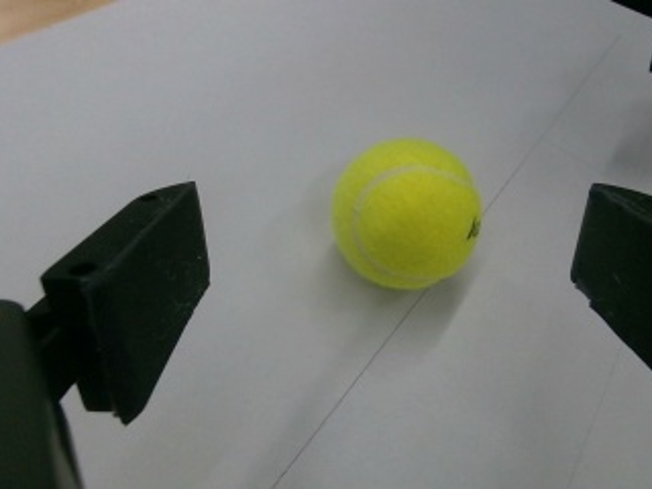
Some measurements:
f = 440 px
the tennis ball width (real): 6.2 cm.
